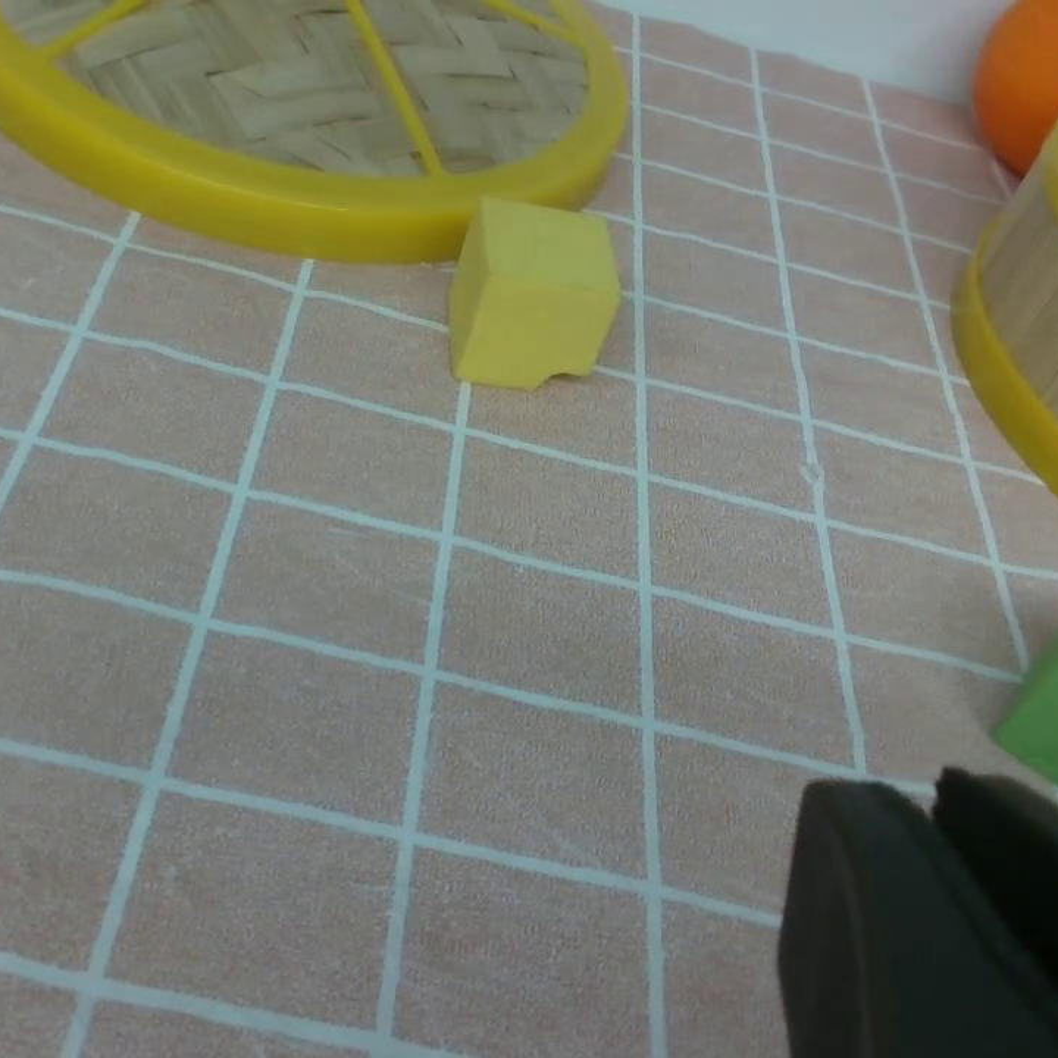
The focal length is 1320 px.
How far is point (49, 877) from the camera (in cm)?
22.3
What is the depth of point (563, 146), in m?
0.400
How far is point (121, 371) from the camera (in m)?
0.314
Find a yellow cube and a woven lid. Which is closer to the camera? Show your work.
Yellow cube: pixel (535, 281), depth ≈ 32.5 cm
Woven lid: pixel (241, 71), depth ≈ 37.3 cm
Depths: 32.5 < 37.3
Answer: yellow cube
